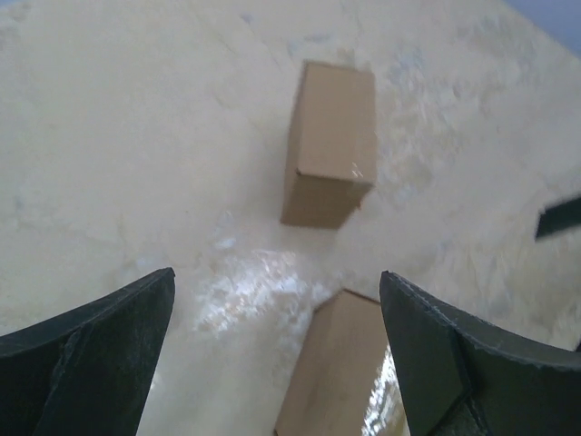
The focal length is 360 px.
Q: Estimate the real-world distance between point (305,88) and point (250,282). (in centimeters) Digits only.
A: 17.7
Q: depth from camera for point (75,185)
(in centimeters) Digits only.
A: 33.9
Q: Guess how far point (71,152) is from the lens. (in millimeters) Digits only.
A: 351
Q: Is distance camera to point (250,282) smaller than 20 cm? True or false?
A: false
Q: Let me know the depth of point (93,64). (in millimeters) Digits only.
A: 391
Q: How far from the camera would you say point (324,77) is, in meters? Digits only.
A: 0.295
